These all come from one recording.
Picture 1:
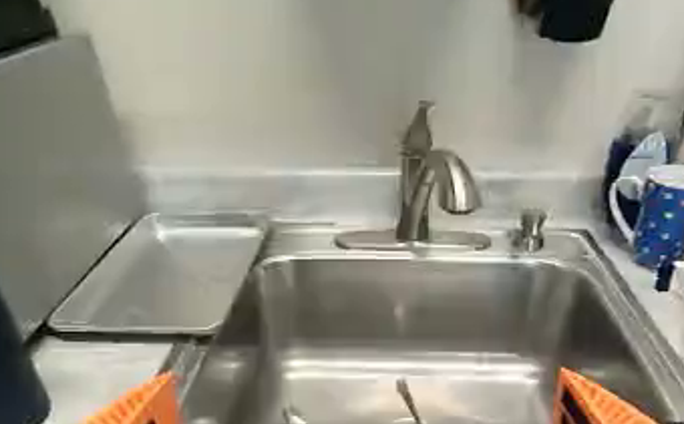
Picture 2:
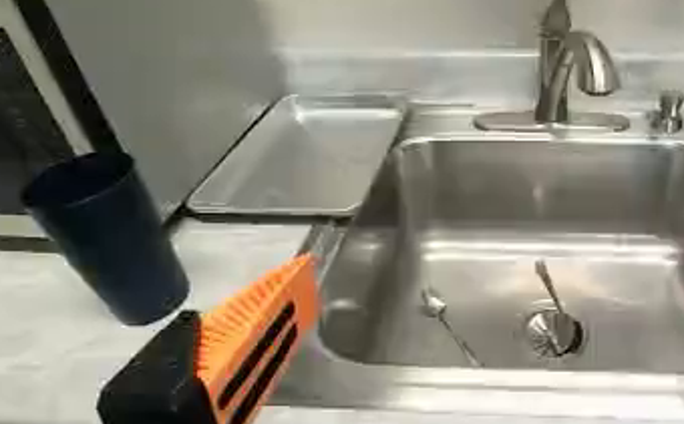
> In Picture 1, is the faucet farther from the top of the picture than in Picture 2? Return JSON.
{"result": "yes"}
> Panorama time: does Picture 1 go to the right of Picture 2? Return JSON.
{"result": "yes"}
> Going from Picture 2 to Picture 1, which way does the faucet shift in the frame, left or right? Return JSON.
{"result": "left"}
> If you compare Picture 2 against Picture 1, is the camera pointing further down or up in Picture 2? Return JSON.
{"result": "down"}
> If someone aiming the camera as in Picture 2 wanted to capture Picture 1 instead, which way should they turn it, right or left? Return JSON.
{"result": "right"}
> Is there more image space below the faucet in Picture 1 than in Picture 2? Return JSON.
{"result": "no"}
